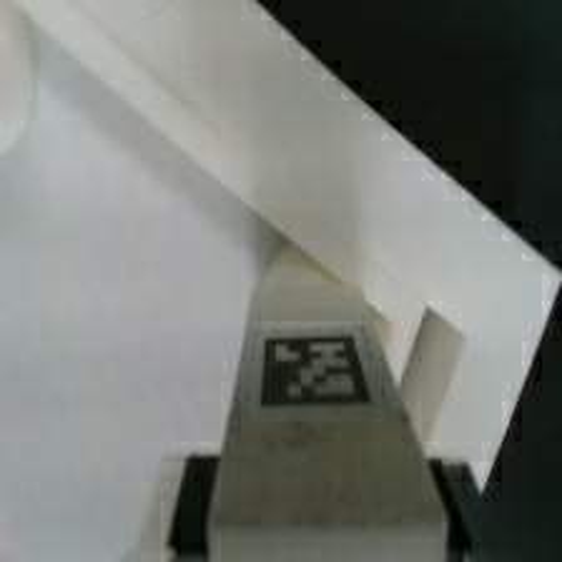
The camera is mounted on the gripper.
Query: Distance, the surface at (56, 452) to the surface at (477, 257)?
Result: 15.4 centimetres
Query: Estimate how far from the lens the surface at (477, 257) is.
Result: 11.0 centimetres
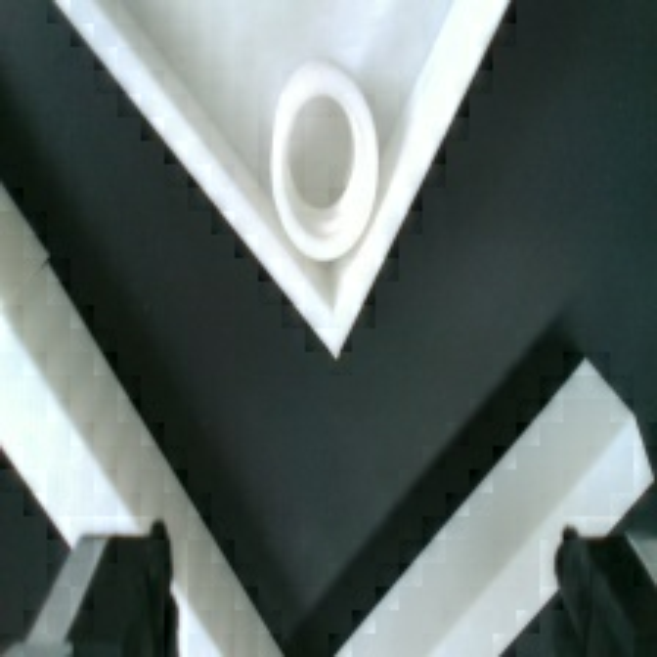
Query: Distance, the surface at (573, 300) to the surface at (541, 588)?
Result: 6.4 centimetres
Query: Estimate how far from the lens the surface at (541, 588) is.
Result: 18.2 centimetres
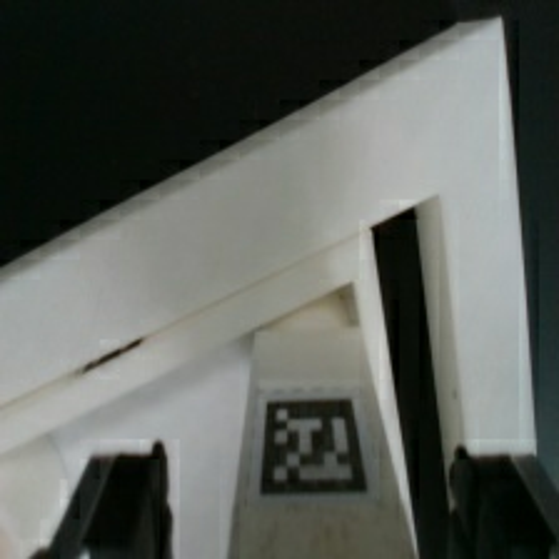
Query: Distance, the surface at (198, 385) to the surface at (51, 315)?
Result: 4.9 centimetres
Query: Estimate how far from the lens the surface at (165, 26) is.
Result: 12.4 centimetres
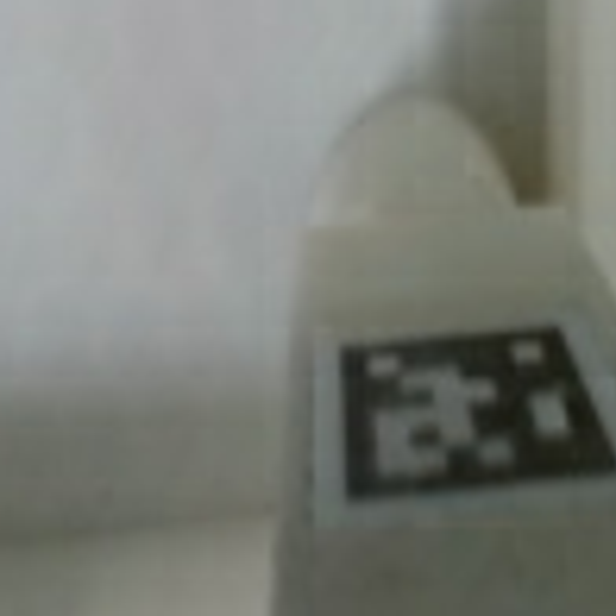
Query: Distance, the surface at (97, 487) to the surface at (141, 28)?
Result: 3.9 centimetres
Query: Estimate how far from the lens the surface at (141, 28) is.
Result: 14.0 centimetres
